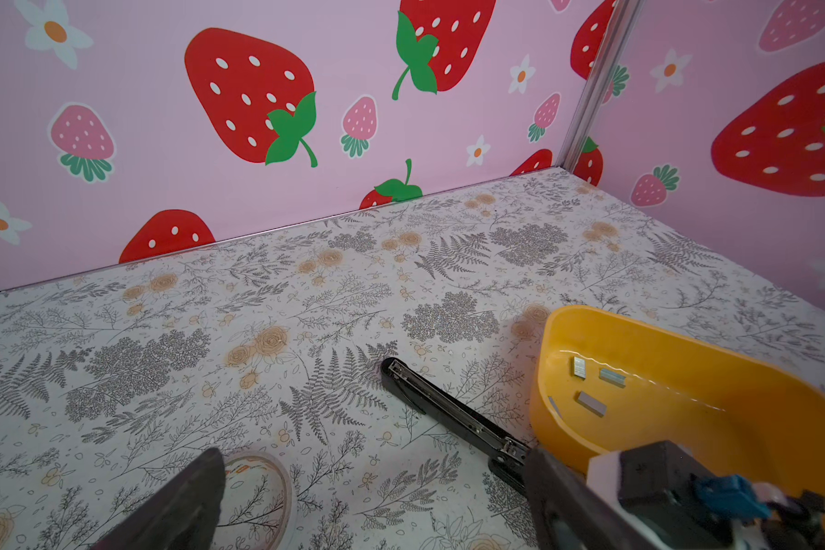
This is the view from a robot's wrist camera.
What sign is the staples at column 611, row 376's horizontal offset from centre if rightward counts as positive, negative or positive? positive
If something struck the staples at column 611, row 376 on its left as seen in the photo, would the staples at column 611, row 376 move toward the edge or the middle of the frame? the edge
